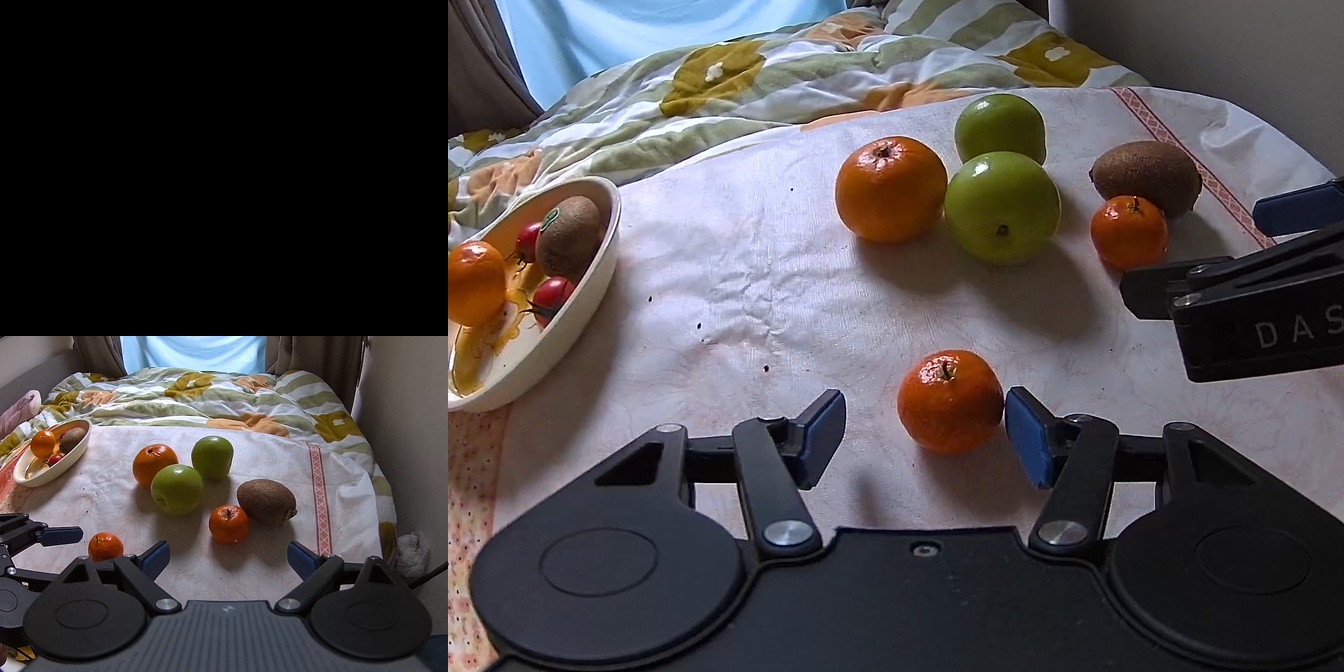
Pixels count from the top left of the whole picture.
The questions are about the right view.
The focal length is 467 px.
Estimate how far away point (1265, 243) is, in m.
0.226
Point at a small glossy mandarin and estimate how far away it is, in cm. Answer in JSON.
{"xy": [951, 401], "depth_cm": 14.1}
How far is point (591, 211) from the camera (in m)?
0.239
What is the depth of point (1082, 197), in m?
0.261
